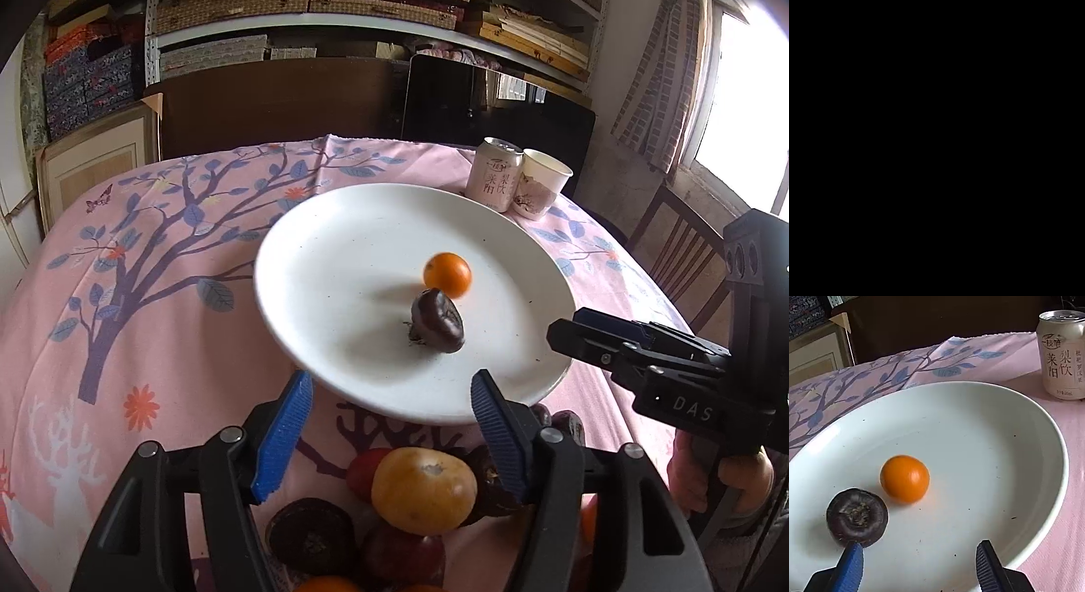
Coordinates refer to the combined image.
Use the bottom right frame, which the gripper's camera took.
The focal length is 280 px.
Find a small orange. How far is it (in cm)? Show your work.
Pixel: (904, 479)
Endpoints: (889, 458), (921, 498)
Span in pixels = sqrt((921 - 889)^2 + (498 - 458)^2) = 51 px
Actual span: about 3.9 cm
Distance = focal length * actual span / span in pixels = 280 * 3.9 / 51 = 21.4 cm
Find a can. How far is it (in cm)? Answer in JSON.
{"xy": [1063, 354], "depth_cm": 23.0}
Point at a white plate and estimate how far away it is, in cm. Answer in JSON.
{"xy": [1009, 422], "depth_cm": 24.3}
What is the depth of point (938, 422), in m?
0.290
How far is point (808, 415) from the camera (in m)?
0.454
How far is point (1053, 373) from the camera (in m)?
0.255
